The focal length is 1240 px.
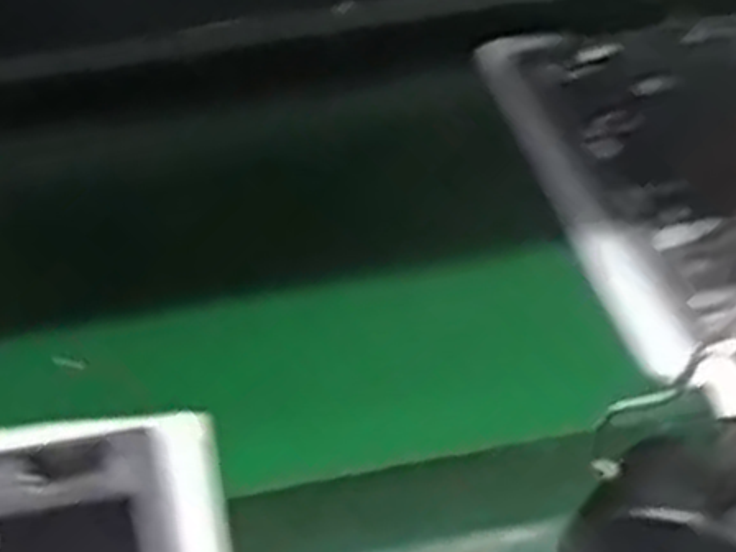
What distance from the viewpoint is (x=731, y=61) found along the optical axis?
80.7cm

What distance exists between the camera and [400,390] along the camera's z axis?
23.34 inches

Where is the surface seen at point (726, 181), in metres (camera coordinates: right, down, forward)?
(0.195, -0.052, 0.715)

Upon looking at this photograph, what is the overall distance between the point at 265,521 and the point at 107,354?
13.3 cm

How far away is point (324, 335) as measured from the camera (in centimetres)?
62.2

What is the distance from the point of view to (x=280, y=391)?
1.976 ft

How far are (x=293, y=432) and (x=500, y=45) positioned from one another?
33.9 centimetres

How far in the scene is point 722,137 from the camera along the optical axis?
0.751 metres

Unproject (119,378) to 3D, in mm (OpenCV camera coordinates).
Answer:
(-126, 52, 612)

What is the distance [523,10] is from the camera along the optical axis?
2.706 feet

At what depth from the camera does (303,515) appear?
0.552m

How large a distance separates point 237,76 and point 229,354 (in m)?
0.247

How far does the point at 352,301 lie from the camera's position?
63.5 cm

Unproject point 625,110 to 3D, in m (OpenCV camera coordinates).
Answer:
(0.151, -0.098, 0.771)

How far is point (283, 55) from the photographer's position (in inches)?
32.03

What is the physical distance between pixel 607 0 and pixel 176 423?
0.430 m
